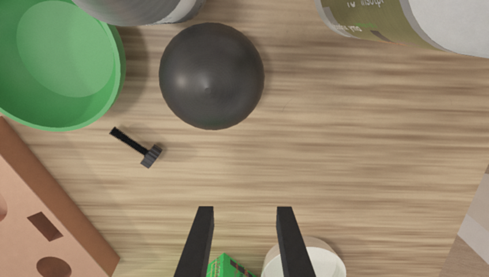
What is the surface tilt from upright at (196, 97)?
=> Roughly 79 deg.
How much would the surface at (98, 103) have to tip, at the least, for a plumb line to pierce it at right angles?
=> Roughly 56 deg.
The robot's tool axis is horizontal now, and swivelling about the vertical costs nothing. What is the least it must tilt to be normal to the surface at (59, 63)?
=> Roughly 90 deg.
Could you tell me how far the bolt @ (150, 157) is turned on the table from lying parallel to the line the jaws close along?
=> Roughly 40 deg.
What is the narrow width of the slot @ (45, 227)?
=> Roughly 15 millimetres.
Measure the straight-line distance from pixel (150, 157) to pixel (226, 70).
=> Roughly 107 millimetres.
